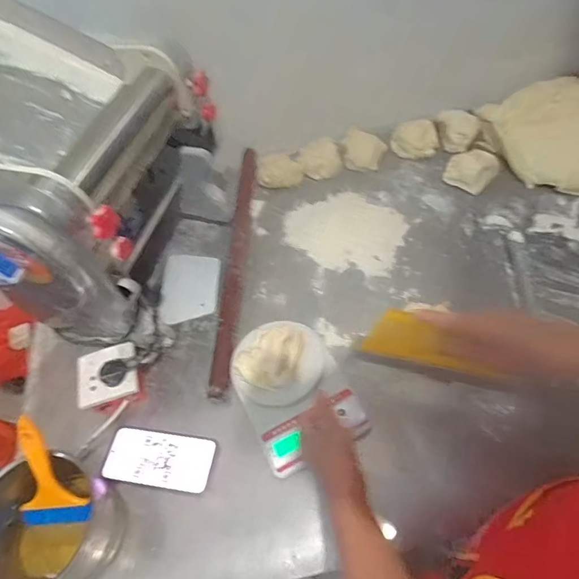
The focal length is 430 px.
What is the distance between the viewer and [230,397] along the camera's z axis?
0.653 metres

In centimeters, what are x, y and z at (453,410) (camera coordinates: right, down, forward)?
(23.7, 17.5, 62.0)

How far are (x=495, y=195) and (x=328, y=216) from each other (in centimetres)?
33.1

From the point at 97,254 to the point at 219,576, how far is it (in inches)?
17.04

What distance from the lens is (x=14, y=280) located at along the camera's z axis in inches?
19.38

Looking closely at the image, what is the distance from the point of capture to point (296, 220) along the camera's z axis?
0.859 metres

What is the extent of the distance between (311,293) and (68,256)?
0.403m

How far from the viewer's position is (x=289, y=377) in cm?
61.2

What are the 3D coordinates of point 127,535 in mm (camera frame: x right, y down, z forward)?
(-209, 318, 554)

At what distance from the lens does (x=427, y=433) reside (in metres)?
0.604

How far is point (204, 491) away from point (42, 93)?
0.582 metres

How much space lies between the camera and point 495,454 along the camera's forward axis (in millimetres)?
580

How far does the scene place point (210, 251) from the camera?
829 millimetres

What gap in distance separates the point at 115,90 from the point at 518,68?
2.728 ft

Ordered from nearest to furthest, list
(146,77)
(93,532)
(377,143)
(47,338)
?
(93,532) < (146,77) < (47,338) < (377,143)

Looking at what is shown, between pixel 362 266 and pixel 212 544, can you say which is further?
pixel 362 266

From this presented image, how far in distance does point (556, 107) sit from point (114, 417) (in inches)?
38.76

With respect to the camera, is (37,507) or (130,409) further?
(130,409)

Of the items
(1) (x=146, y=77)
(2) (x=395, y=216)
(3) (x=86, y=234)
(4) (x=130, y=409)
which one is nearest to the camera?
(3) (x=86, y=234)

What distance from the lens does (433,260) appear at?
30.13 inches

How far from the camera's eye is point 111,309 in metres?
0.609

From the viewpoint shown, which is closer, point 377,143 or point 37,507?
point 37,507

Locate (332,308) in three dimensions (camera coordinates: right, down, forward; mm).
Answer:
(72, 32, 727)
